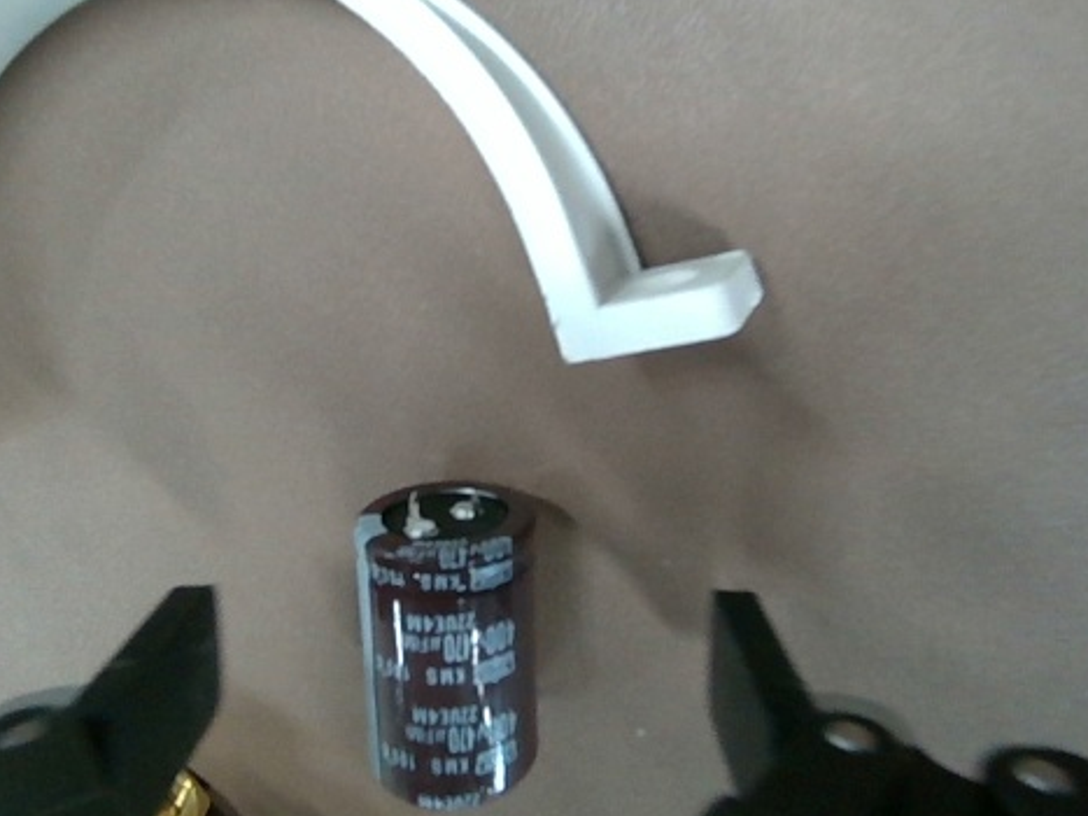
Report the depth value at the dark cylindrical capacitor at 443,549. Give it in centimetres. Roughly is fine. About 14 centimetres
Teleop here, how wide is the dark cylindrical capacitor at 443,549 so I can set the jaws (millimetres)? About 27 millimetres
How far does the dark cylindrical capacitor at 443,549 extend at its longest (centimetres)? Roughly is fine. About 5 centimetres
